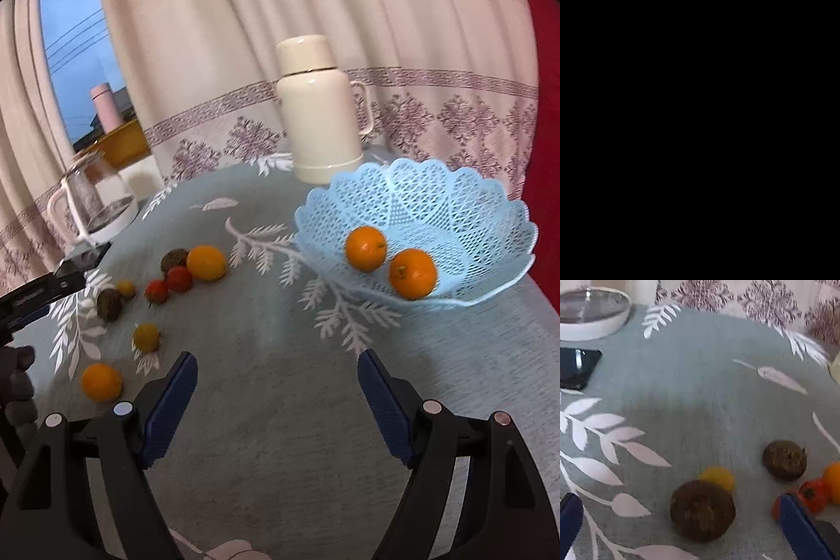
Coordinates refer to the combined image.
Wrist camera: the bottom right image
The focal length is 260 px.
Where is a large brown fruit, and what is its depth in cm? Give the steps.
Pixel: (702, 515)
Edges: (670, 517), (734, 504)
Size in pixels = √((734 - 670)² + (517 - 504)²) = 65 px
True size ≈ 4.3 cm
Depth = focal length · true size / size in pixels = 260 · 4.3 / 65 = 17.2 cm
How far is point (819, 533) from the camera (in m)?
0.08
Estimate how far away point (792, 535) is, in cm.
9.3
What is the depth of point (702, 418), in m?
0.26
